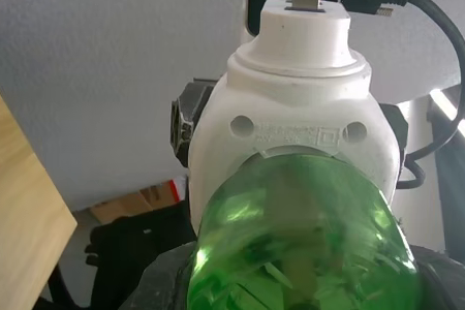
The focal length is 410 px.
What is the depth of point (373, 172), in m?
0.103
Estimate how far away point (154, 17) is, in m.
0.659
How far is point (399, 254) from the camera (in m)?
0.069
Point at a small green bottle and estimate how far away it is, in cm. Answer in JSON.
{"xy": [304, 289], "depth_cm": 7.0}
